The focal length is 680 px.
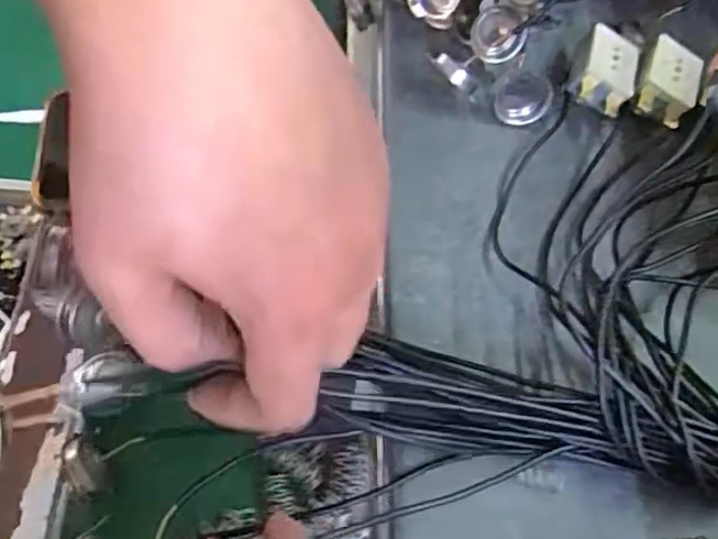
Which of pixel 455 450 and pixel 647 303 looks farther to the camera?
pixel 647 303

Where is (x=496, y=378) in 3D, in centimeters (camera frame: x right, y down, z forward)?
(5.4, 4.3, 26.8)

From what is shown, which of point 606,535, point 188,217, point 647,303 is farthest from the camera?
point 647,303

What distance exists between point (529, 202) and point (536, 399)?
0.345 ft

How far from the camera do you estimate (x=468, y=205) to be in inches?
12.69

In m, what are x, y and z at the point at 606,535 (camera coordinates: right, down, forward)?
(0.093, 0.100, 0.257)

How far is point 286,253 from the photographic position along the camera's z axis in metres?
0.163

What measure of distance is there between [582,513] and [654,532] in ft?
0.093

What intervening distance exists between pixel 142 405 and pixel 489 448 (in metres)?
0.145

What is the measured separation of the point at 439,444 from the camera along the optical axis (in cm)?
26.4

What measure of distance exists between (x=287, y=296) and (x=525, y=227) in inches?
7.17

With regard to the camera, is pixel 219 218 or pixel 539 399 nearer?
pixel 219 218

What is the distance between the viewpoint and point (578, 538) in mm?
256

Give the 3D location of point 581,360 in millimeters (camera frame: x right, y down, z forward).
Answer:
(94, 38, 290)

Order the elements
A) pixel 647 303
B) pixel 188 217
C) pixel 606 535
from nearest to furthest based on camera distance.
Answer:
pixel 188 217 → pixel 606 535 → pixel 647 303

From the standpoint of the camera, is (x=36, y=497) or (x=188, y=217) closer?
(x=188, y=217)

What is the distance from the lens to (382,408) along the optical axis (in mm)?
267

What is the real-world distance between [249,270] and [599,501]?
0.177 metres

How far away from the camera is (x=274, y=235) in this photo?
16.0 cm

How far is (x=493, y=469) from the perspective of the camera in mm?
260

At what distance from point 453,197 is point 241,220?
183 mm

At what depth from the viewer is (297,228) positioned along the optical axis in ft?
0.528

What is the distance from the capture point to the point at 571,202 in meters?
0.331
